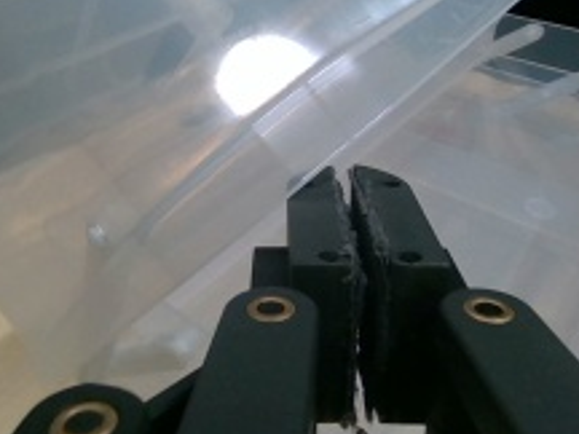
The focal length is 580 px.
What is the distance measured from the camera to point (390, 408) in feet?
0.27

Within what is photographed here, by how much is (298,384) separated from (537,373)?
0.080 feet

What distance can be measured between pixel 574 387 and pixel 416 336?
0.081ft

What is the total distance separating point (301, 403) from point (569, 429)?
0.02 m

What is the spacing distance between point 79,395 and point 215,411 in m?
0.01

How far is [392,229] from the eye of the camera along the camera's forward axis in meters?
0.09

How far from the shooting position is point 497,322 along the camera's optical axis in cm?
6.9

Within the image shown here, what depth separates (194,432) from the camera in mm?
53

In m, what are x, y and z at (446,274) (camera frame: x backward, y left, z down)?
(-0.079, -0.021, 0.008)

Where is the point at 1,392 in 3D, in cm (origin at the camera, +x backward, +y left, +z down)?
(-34.5, 16.8, 10.2)

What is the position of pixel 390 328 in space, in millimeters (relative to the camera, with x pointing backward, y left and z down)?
(-80, -14, 15)

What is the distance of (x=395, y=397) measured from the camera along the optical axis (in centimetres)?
8.3

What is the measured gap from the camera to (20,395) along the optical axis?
0.34m

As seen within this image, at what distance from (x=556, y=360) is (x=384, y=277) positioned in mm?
24

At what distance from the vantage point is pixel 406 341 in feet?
0.26

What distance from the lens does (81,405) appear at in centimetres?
5.9

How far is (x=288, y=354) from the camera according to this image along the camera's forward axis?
64 mm
